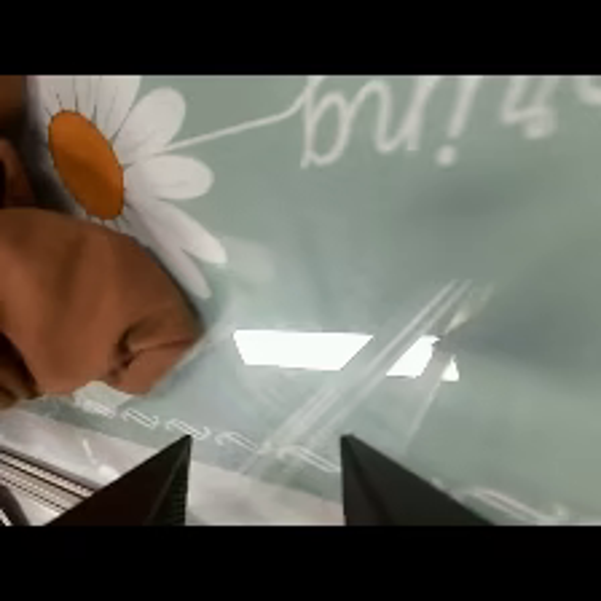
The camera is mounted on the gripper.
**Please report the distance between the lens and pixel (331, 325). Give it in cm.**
19.4 cm

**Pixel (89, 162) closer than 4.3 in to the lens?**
no

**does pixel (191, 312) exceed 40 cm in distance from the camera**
no

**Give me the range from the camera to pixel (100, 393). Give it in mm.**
342 mm

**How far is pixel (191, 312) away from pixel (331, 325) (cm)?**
6.8 cm

